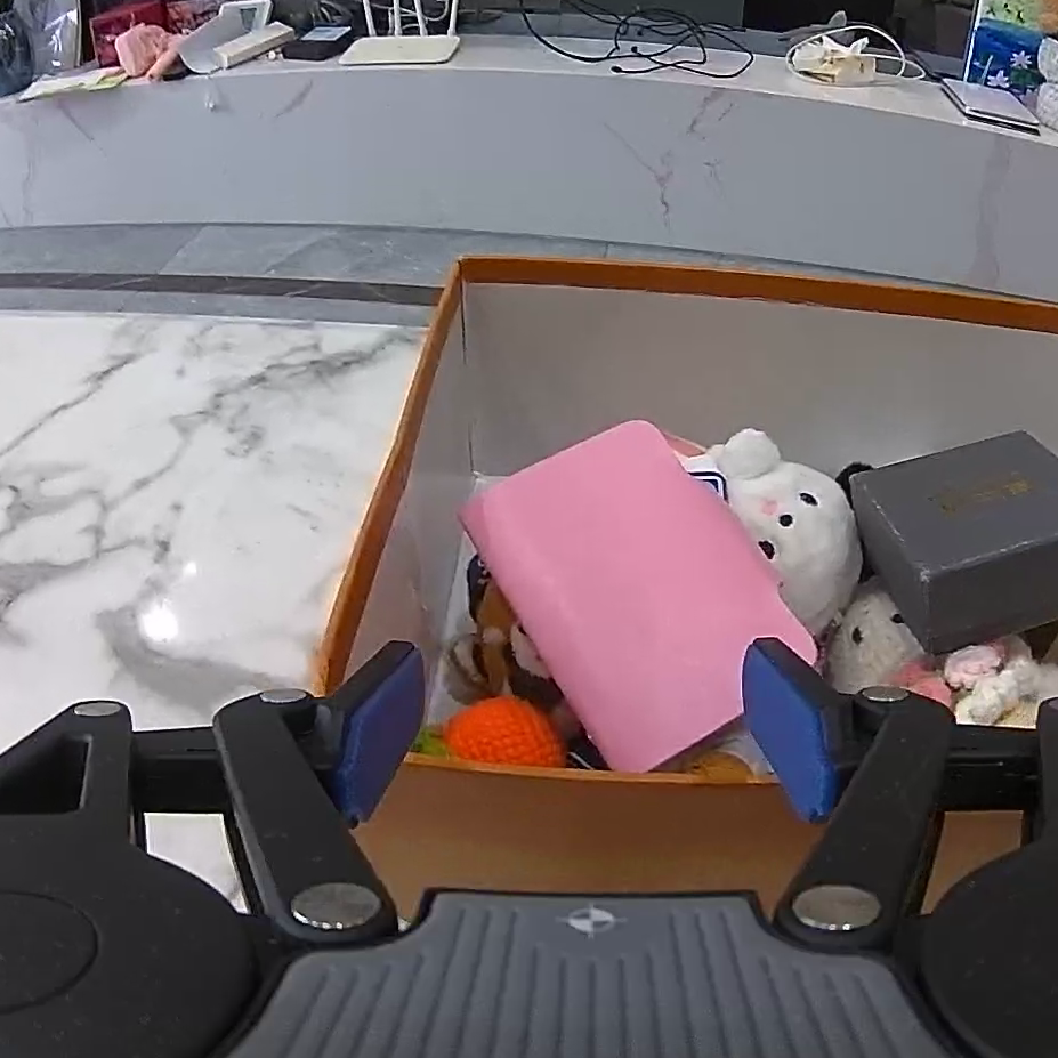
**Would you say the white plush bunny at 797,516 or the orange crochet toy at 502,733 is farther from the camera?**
The white plush bunny sits farther back.

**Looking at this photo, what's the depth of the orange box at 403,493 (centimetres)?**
25.2 centimetres or so.

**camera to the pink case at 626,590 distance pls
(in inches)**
9.9 inches or so.

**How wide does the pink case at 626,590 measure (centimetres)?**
Just about 7.5 centimetres.

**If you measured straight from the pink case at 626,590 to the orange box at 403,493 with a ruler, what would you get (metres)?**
~0.073 metres

